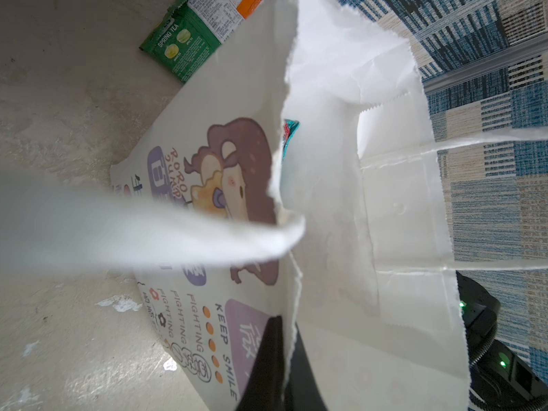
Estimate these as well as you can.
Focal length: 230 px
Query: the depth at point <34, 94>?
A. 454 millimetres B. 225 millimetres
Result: B
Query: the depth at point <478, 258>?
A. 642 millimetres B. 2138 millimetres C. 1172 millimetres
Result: A
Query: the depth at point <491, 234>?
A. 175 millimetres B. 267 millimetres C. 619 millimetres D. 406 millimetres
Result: C
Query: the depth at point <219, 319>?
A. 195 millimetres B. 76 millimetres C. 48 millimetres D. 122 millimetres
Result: D
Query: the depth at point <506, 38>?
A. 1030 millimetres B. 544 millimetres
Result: B
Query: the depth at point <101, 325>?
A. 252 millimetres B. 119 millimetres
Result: A
